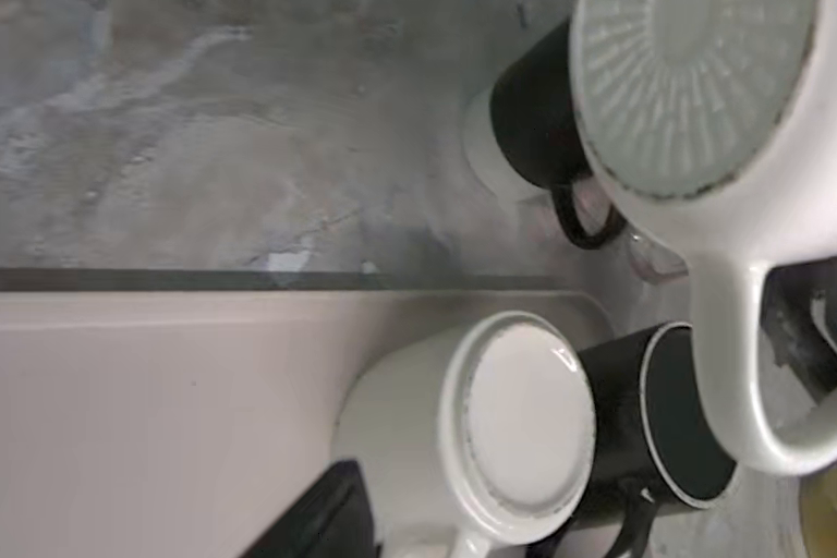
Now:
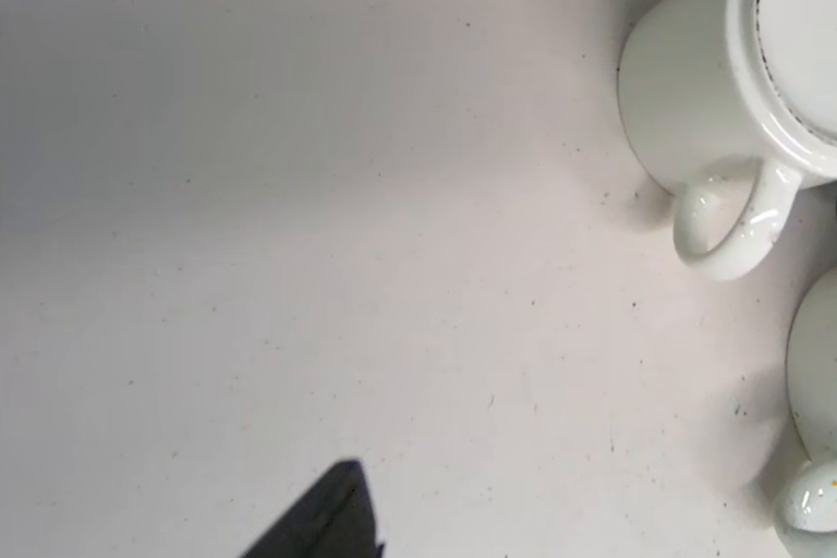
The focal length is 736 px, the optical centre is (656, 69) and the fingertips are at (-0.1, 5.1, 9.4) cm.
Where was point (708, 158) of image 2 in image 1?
[411, 521]
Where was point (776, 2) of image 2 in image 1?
[485, 387]
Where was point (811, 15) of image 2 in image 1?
[513, 398]
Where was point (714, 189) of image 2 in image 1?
[414, 551]
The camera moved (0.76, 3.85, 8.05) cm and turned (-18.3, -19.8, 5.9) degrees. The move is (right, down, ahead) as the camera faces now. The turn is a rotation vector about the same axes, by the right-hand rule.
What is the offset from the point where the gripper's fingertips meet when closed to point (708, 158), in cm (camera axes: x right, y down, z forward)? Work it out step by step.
Match in image 1: (411, 521)
Lens distortion: small, but non-square pixels can throw off triangulation
Estimated depth ~ 25.1 cm
Right of the camera ~ 1.8 cm
Down from the camera ~ 2.8 cm
From the fingertips = (right, down, depth) - fingertips = (1.8, 2.8, 25.1) - (-0.1, 5.1, 9.4) = (1.9, -2.3, 15.7) cm
Is that point where the fingertips would close? no
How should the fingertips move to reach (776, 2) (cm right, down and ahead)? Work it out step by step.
Match in image 1: (485, 387)
Lens distortion: small, but non-square pixels can throw off triangulation
Estimated depth ~ 23.2 cm
Right of the camera = (x - centre x) * depth / focal length = (776 - 656) * 23.2 / 736 = 3.8 cm
Down from the camera = (y - centre y) * depth / focal length = (2 - 69) * 23.2 / 736 = -2.1 cm
From the fingertips = (right, down, depth) - fingertips = (3.8, -2.1, 23.2) - (-0.1, 5.1, 9.4) = (3.9, -7.2, 13.8) cm
Is that point where the fingertips would close? no
